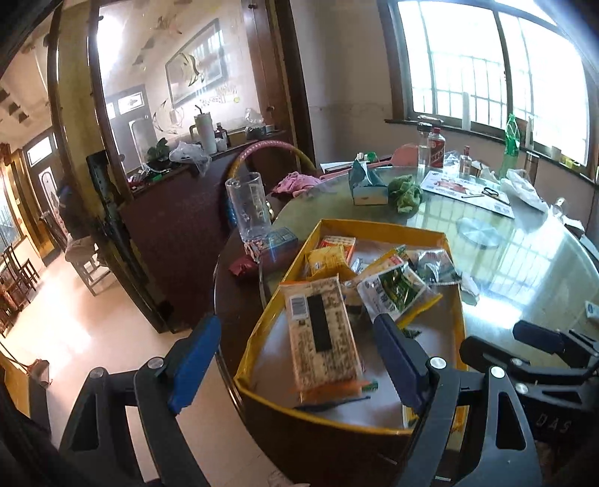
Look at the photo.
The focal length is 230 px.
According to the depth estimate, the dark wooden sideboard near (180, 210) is 109 cm from the camera.
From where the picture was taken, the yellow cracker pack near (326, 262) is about 30 cm away.
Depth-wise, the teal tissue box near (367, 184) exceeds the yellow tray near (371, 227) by 11 cm.
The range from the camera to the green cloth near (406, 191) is 49 cm.
